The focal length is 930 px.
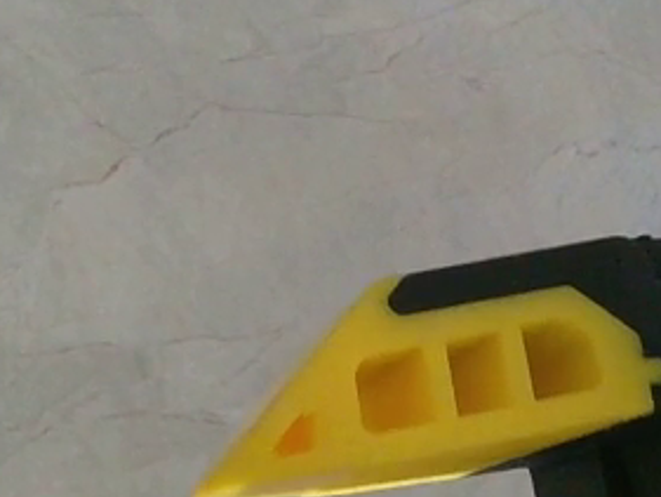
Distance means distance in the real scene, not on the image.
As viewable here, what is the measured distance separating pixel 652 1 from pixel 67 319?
1.280ft

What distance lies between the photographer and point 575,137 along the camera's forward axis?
475mm

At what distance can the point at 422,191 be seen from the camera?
400 mm

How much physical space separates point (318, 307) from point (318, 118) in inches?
2.87

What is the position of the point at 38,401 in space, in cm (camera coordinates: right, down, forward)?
(-9.0, 4.7, 28.6)

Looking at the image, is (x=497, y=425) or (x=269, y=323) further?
(x=269, y=323)

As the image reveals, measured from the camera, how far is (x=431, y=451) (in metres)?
0.121

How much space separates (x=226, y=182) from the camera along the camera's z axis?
1.111 feet

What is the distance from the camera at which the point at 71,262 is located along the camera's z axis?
29.8 centimetres

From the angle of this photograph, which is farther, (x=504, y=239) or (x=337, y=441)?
(x=504, y=239)

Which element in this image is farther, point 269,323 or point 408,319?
point 269,323

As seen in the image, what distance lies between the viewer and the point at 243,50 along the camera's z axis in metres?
0.349

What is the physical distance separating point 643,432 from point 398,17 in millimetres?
281

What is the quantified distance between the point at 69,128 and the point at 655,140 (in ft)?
1.137

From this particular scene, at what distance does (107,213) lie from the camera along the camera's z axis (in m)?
0.308

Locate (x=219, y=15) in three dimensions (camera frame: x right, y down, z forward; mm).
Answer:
(-39, -82, 344)

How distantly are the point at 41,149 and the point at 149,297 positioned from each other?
0.189 ft

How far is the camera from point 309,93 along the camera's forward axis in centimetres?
36.6

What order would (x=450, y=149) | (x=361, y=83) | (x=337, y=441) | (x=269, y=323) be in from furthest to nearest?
(x=450, y=149) → (x=361, y=83) → (x=269, y=323) → (x=337, y=441)

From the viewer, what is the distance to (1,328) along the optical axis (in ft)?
0.926

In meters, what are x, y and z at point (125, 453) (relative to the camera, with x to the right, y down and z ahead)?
(-0.067, 0.068, 0.302)

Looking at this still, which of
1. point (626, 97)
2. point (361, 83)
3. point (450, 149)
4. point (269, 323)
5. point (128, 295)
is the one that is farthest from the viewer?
point (626, 97)

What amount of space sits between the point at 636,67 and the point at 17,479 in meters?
0.393
